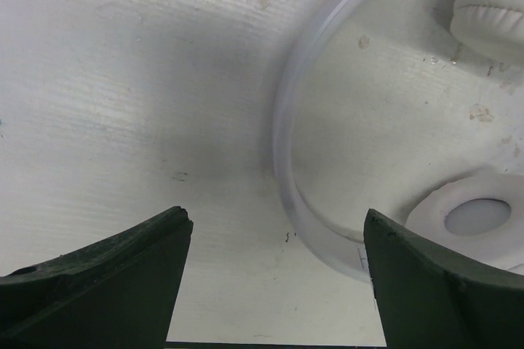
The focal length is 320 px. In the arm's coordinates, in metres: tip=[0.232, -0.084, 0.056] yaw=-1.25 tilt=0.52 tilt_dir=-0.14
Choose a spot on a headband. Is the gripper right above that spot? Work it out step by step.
Headband: pixel (282, 145)
Spot straight below the gripper: (258, 174)
Error right in the picture: about 0.015 m
Error up in the picture: about 0.017 m
Picture right, in the arm's axes = (cos(yaw), sin(yaw)) = (cos(-1.25), sin(-1.25)) = (0.315, -0.949)
Picture up, in the arm's axes = (-sin(yaw), cos(yaw)) = (0.949, 0.315)
Move = error right * picture right + error up * picture up = 0.015 * (0.315, -0.949) + 0.017 * (0.949, 0.315) = (0.021, -0.009) m
Target = tip + move = (0.232, -0.084) + (0.021, -0.009) = (0.253, -0.093) m
Distance to move = sqrt(0.021^2 + (-0.009)^2) = 0.023 m
Lined up (within 0.02 m)? 0.023 >= 0.02, so no
